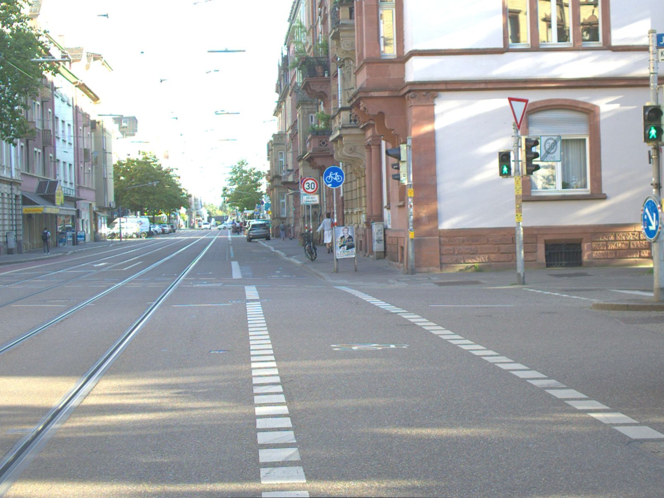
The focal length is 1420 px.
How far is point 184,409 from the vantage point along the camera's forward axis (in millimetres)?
11316

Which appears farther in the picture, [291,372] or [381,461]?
[291,372]

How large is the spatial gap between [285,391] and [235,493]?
14.6 feet

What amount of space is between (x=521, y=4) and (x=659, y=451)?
28.8 meters

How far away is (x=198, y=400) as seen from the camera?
1177 centimetres

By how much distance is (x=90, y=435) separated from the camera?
1014cm

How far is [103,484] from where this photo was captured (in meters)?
8.17

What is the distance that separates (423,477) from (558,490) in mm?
831

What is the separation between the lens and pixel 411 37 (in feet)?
125

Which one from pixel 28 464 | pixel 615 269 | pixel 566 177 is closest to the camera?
pixel 28 464

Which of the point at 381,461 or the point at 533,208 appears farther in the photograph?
the point at 533,208

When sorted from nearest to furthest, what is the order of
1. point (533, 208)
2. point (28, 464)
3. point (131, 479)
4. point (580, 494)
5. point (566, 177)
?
point (580, 494)
point (131, 479)
point (28, 464)
point (533, 208)
point (566, 177)

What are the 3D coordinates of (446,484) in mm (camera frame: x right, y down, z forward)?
(649, 1320, 8045)

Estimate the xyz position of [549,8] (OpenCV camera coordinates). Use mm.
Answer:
(5624, -6161, 36754)

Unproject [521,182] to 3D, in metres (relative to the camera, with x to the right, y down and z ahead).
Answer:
(4.88, -1.70, 36.66)

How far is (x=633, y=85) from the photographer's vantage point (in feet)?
121

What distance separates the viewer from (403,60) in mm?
37960

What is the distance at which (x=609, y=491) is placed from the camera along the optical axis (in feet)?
25.6

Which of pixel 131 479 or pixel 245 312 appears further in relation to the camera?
pixel 245 312

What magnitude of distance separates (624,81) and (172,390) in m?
26.2

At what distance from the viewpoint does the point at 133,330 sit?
20074mm

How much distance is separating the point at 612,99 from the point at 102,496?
30522 mm

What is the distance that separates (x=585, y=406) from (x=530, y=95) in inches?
1038
